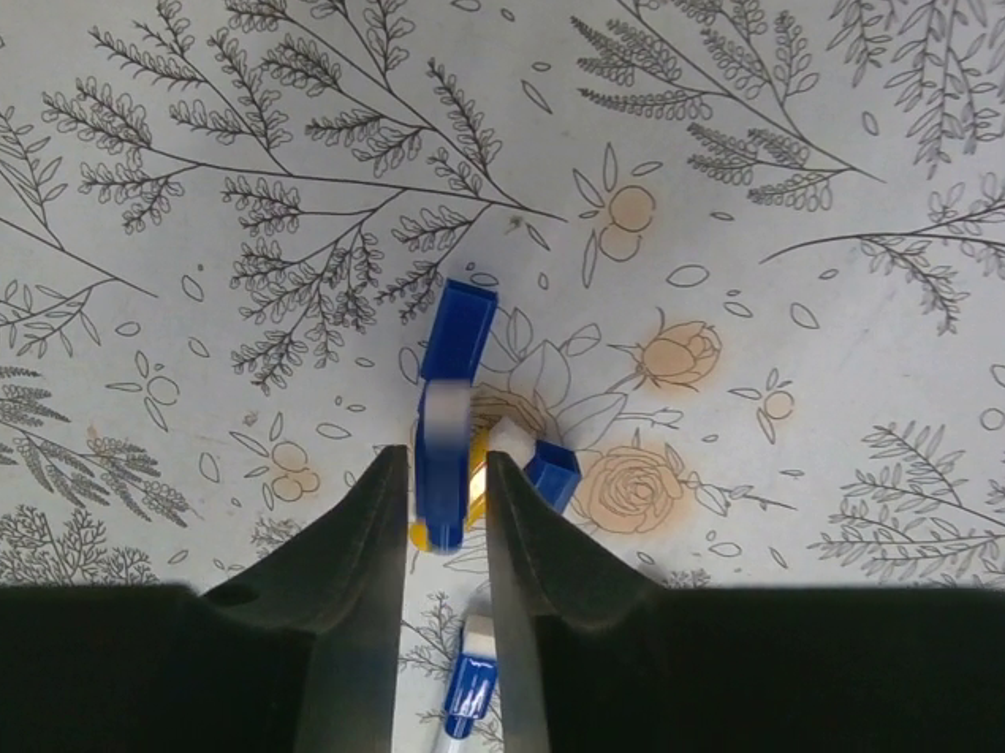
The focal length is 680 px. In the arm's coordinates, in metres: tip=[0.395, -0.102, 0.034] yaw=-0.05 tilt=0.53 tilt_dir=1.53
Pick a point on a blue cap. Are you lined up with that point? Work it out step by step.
Blue cap: at (553, 467)
Spot straight below the gripper: (451, 464)
Error right in the picture ~ 0.024 m
Error up in the picture ~ -0.009 m
Picture right, in the arm's axes = (cos(yaw), sin(yaw)) = (cos(-0.05), sin(-0.05)) = (0.999, -0.050)
Picture up, in the arm's axes = (-sin(yaw), cos(yaw)) = (0.050, 0.999)
Move = error right * picture right + error up * picture up = 0.024 * (0.999, -0.050) + (-0.009) * (0.050, 0.999) = (0.024, -0.010) m
Goal = tip + move = (0.395, -0.102) + (0.024, -0.010) = (0.419, -0.112) m
Length of the move = sqrt(0.024**2 + (-0.010)**2) = 0.026 m
Lined up (within 0.02 m)? 0.026 >= 0.02, so no
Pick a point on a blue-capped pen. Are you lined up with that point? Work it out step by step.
Blue-capped pen: at (474, 677)
Spot straight below the gripper: (451, 464)
Error right in the picture ~ 0.006 m
Error up in the picture ~ -0.075 m
Picture right, in the arm's axes = (cos(yaw), sin(yaw)) = (cos(-0.05), sin(-0.05)) = (0.999, -0.050)
Picture up, in the arm's axes = (-sin(yaw), cos(yaw)) = (0.050, 0.999)
Move = error right * picture right + error up * picture up = 0.006 * (0.999, -0.050) + (-0.075) * (0.050, 0.999) = (0.002, -0.075) m
Goal = tip + move = (0.395, -0.102) + (0.002, -0.075) = (0.397, -0.177) m
Length of the move = sqrt(0.002**2 + (-0.075)**2) = 0.075 m
Lined up (within 0.02 m)? 0.075 >= 0.02, so no
